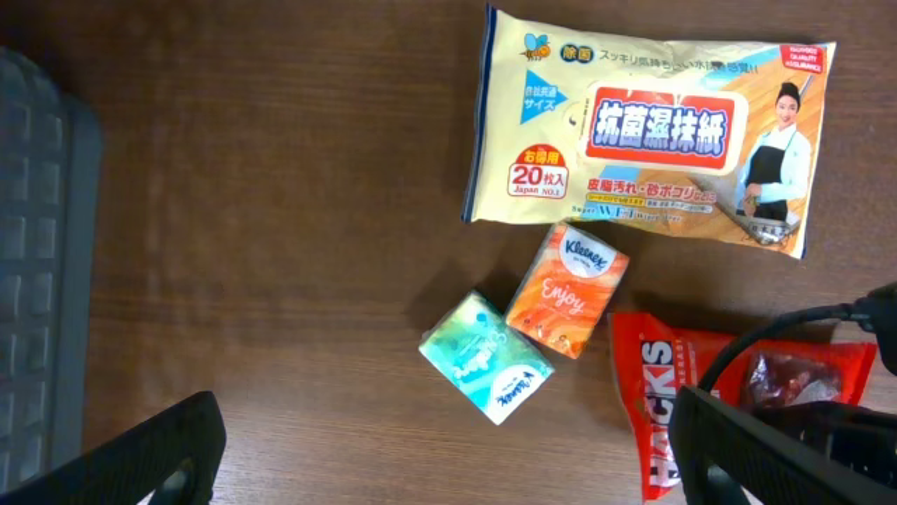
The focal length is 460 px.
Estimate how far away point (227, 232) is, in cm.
33.9
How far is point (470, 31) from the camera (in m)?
0.32
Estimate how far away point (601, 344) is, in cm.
31.5
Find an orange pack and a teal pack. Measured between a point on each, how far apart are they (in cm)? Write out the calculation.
Orange pack: pixel (578, 268), depth ≈ 29.0 cm
Teal pack: pixel (494, 365), depth ≈ 29.4 cm
Offset across the image ≈ 8.2 cm
Depth offset = 29.4 - 29.0 = 0.4 cm
Straight-line distance = √(offset across the image² + depth offset²) = √(8.2² + 0.4²) = 8.2 cm
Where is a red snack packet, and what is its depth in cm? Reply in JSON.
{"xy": [665, 355], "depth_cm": 26.9}
